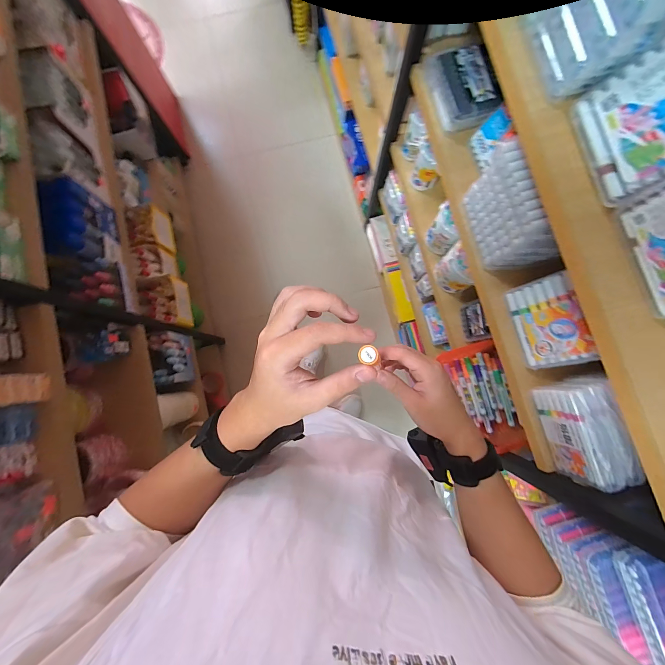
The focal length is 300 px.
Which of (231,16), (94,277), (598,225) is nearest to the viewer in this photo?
(598,225)

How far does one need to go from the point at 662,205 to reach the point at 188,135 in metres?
1.72

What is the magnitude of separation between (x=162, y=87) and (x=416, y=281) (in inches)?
54.87

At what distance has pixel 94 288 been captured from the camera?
0.70 metres

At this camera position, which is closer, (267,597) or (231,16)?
(267,597)

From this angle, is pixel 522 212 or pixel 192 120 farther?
pixel 192 120

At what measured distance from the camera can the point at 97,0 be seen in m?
0.90

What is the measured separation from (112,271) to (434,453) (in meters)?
0.78

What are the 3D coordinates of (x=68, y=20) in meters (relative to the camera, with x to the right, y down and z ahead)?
(-0.672, -0.795, 0.773)

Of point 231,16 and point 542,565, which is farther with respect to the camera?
point 231,16

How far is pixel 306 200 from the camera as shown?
1.51m

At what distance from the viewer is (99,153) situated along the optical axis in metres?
0.77

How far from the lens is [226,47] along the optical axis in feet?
4.78

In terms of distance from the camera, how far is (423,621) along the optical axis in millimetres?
185

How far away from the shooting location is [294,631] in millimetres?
160

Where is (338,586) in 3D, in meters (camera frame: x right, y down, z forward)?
(0.004, 0.162, 0.194)

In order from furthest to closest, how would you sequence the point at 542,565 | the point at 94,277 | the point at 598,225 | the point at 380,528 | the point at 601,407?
the point at 94,277, the point at 601,407, the point at 598,225, the point at 542,565, the point at 380,528

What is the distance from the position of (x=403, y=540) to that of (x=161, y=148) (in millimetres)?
1562

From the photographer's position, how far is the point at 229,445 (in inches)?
10.55

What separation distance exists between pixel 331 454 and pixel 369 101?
1142 millimetres

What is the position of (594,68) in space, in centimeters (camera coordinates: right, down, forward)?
(29.1, -29.2, 33.7)

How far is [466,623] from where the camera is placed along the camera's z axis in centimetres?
18.8

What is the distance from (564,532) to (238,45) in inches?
83.63
